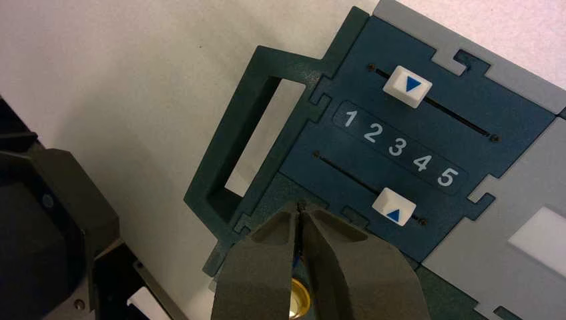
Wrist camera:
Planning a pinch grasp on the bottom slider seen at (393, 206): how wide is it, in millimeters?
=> Something like 19 millimeters.
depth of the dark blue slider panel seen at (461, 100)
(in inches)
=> It's 5.5 inches away.
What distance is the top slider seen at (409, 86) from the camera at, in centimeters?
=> Estimated at 13.2 centimeters.
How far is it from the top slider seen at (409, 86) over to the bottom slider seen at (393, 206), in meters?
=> I get 0.061 meters.
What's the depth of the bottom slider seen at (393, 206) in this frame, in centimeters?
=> Around 14.8 centimeters.
